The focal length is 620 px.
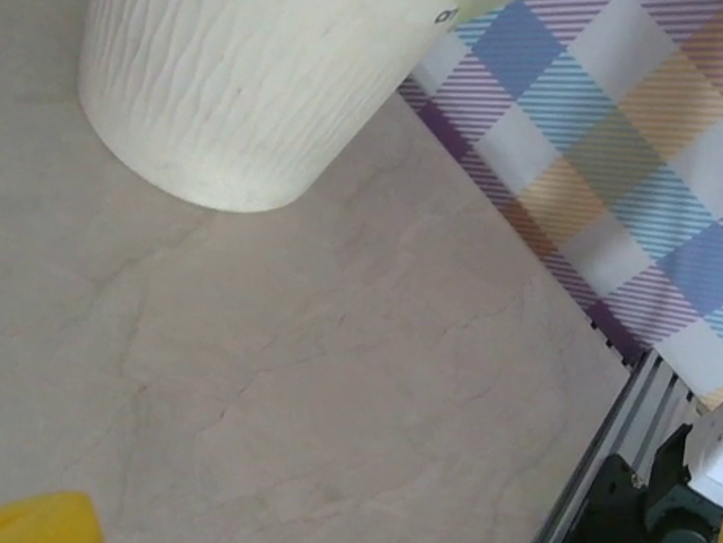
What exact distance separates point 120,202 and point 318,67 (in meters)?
0.19

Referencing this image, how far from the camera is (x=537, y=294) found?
0.70m

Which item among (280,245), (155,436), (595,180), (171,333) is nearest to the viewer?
(155,436)

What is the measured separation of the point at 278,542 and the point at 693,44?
620 millimetres

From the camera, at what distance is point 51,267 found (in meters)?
0.42

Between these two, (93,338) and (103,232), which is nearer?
(93,338)

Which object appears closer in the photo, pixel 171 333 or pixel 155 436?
pixel 155 436

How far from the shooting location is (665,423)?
696 mm

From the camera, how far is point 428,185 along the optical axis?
70.3 centimetres

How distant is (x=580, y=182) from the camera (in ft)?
2.48

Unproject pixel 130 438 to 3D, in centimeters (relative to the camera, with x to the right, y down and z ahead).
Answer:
(-14.2, 10.3, 38.9)

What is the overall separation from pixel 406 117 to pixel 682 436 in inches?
18.60

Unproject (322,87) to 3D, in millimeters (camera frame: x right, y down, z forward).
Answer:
(-25, -121, 414)

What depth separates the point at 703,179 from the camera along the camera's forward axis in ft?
2.19

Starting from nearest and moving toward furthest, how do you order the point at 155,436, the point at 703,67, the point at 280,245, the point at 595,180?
the point at 155,436 → the point at 280,245 → the point at 703,67 → the point at 595,180

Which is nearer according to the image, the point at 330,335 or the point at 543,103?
the point at 330,335

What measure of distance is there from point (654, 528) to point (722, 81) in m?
0.46

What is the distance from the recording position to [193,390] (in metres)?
0.43

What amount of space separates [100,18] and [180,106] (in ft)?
0.25

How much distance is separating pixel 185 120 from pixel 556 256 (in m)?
0.54

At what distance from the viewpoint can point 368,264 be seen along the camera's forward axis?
0.58 m

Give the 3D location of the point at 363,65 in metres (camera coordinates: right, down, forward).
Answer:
(0.002, -0.134, 0.408)

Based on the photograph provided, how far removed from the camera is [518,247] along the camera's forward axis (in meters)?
0.73
